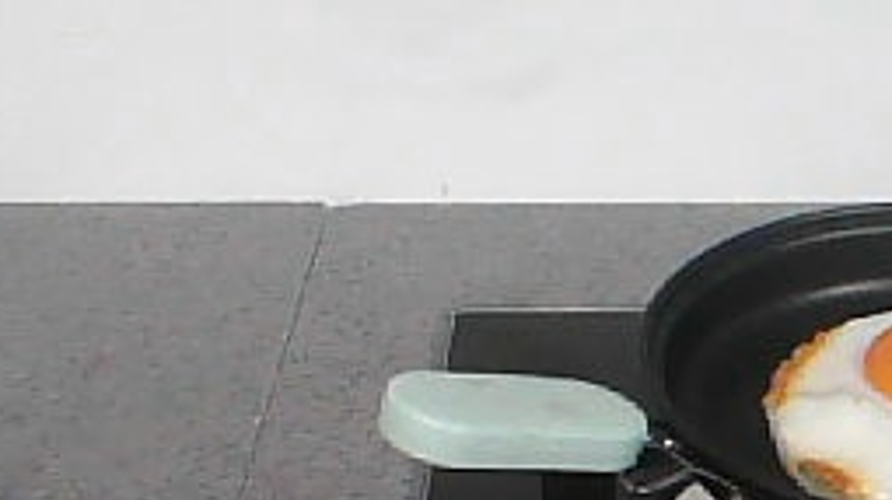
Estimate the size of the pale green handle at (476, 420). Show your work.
True span ≈ 6.1 cm
Edges: (382, 417), (644, 427)
Span in pixels = √((644 - 382)² + (427 - 417)²) = 262 px
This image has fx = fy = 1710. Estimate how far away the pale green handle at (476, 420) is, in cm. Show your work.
Depth = focal length · true span / span in pixels = 1710 · 6.1 / 262 = 39.8 cm
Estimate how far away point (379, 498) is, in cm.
54.8
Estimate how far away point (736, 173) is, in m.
0.715
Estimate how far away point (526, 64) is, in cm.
68.5
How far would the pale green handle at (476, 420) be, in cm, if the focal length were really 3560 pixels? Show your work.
Depth = focal length · true span / span in pixels = 3560 · 6.1 / 262 = 82.9 cm
